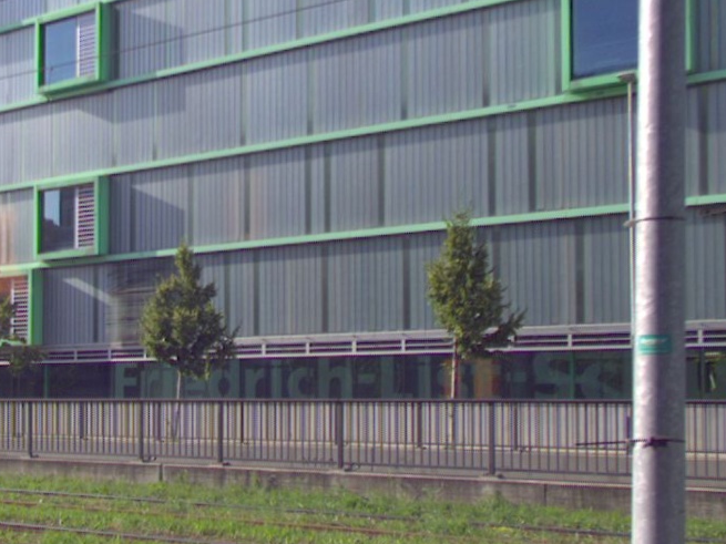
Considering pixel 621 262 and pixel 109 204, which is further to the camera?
pixel 109 204

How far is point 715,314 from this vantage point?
35669mm

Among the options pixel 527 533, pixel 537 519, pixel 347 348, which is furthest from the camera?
pixel 347 348

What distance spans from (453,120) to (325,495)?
86.3 feet

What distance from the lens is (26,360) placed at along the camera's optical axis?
41.5m

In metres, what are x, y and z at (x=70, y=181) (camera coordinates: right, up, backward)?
(-12.37, 3.87, -46.13)

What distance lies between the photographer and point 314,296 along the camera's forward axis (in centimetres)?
4142

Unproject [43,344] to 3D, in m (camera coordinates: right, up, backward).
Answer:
(-13.82, -2.99, -46.75)

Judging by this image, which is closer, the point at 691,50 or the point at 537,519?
the point at 691,50

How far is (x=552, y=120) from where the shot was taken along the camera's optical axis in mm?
38386

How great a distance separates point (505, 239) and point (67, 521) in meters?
29.0

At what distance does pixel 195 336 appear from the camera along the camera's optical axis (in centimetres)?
3773

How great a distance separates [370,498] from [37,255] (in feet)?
116

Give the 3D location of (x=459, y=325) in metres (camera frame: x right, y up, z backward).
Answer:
(2.54, -1.47, -32.04)

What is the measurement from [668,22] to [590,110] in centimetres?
3430

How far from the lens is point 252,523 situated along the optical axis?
11381 mm

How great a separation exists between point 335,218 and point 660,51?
37107 mm

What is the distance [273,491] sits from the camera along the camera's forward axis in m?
14.9

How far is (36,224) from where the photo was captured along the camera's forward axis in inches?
1839

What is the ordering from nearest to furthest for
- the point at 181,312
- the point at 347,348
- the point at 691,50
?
1. the point at 691,50
2. the point at 181,312
3. the point at 347,348

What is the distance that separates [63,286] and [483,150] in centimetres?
1883

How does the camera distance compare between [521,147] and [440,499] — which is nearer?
[440,499]

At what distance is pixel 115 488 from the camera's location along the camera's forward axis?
15.6 metres
